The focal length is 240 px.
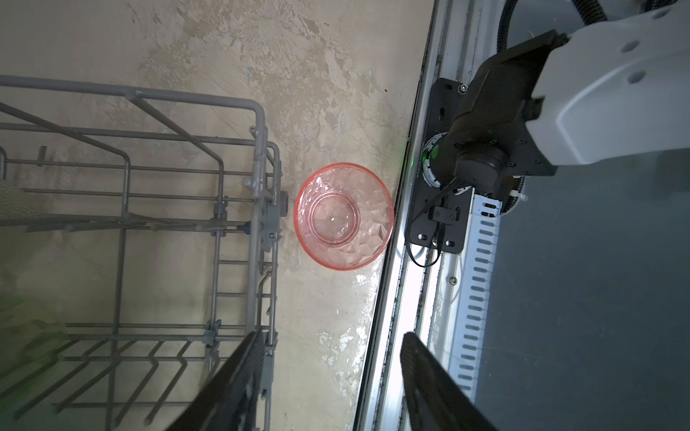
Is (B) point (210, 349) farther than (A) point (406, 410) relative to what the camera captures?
No

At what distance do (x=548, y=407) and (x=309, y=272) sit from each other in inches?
13.03

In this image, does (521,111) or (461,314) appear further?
(461,314)

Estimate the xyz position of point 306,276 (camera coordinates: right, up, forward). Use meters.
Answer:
(-0.029, -0.074, 0.283)

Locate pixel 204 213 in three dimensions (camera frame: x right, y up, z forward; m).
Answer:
(-0.145, -0.006, 0.276)

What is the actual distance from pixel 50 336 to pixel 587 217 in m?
0.588

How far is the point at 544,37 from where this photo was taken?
15.1 centimetres

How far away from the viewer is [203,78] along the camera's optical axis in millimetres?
287

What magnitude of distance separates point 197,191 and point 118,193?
84 mm

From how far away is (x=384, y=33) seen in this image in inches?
12.25

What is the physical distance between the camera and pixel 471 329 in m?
0.295

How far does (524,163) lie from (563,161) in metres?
0.023

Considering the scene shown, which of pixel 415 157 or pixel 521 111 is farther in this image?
pixel 415 157

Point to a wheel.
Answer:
(282,203)

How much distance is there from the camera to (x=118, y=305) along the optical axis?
0.261 meters

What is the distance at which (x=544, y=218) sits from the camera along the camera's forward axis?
1.022 ft

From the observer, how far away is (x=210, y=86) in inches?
11.31

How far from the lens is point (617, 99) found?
112mm

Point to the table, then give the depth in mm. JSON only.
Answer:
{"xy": [336, 74], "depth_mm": 302}
